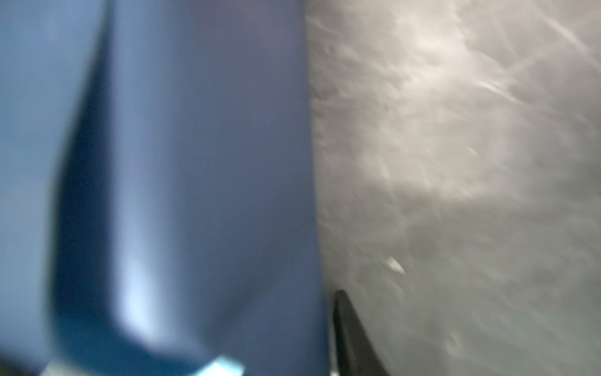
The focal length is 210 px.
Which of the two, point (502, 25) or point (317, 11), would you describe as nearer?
point (502, 25)

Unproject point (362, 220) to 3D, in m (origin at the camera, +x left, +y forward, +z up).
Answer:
(-0.022, 0.095, -0.016)

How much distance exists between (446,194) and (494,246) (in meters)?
0.025

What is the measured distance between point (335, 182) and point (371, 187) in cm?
1.6

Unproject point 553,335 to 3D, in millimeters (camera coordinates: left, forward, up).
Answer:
(-87, 76, -53)

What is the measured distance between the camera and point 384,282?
0.302ft

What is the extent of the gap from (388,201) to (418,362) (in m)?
0.064

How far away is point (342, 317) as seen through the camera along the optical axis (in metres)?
0.077

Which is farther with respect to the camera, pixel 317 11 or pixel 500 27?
pixel 317 11

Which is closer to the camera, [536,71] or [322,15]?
[536,71]

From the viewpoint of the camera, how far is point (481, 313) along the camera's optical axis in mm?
82

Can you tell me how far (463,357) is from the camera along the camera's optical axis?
0.275ft

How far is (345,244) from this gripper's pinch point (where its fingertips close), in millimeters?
28

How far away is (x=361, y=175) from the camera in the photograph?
95 millimetres

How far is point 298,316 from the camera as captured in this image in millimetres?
81

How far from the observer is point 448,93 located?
86 millimetres

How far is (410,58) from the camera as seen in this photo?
0.294 ft

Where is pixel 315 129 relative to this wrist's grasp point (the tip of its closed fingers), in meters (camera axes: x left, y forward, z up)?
(-0.002, 0.007, 0.074)

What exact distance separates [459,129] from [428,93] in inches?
0.74

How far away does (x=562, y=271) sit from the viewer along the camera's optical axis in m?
0.075

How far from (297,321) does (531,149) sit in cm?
10.7

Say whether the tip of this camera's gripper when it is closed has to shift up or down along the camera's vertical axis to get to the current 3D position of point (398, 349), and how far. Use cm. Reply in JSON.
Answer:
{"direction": "down", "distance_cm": 1.8}

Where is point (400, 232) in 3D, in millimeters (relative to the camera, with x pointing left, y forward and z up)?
(-37, 90, -20)
